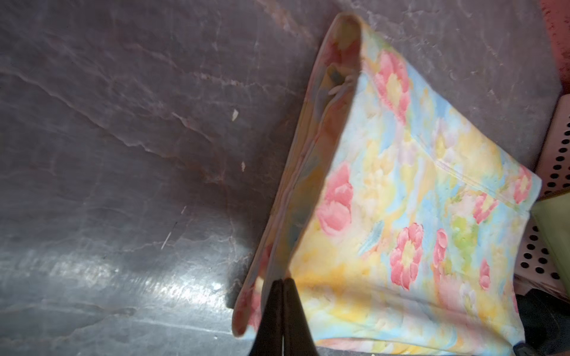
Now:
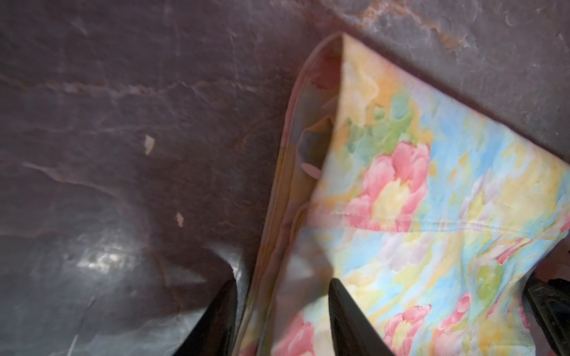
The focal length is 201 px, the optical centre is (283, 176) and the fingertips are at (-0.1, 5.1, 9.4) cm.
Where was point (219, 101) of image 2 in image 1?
[275, 97]
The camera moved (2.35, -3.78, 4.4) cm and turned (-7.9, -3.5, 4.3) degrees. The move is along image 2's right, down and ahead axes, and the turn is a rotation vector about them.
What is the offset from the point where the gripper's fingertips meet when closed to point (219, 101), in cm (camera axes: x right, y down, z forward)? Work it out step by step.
In image 1: (275, 97)
Lens distortion: small
Corrected for the turn = (275, 97) rotated by (7.9, 3.5, -4.3) degrees = (280, 64)
Parallax in x = 280 − 219 = 61 px
Pixels from centre = 280 − 283 = -3 px
Depth = (focal length × move right − pixels from centre × move ahead) / parallax = (201 × 2.35 − (-3) × 4.4) / 61 = (472.35 − (-13.2)) / 61 = 485.55 / 61 = 8.0 cm
Right of the camera ≈ -2.5 cm
Down from the camera ≈ -2.8 cm
From the fingertips = (right, down, depth) − fingertips = (-2.5, -2.8, 8.0) − (-0.1, 5.1, 9.4) = (-2.4, -7.9, -1.4) cm
Between the fingers? no
